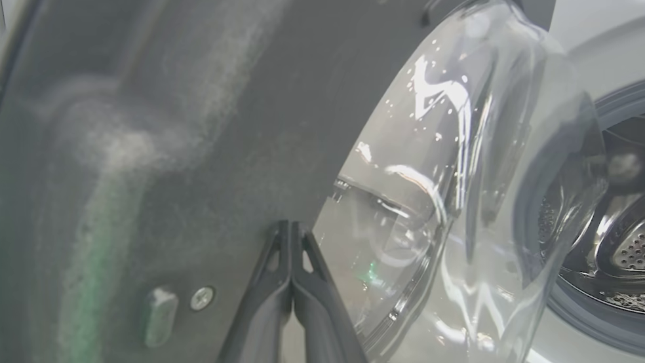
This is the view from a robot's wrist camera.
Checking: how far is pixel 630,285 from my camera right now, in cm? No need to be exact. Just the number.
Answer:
42
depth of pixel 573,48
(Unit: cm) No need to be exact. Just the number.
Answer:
37
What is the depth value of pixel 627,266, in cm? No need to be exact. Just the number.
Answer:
42
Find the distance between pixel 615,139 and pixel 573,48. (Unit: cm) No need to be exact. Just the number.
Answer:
12
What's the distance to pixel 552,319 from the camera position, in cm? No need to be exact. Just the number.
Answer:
46
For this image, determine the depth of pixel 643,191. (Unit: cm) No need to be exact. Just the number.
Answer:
40
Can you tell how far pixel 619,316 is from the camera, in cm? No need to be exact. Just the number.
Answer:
42
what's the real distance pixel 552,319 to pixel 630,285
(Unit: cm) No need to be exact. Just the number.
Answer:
10
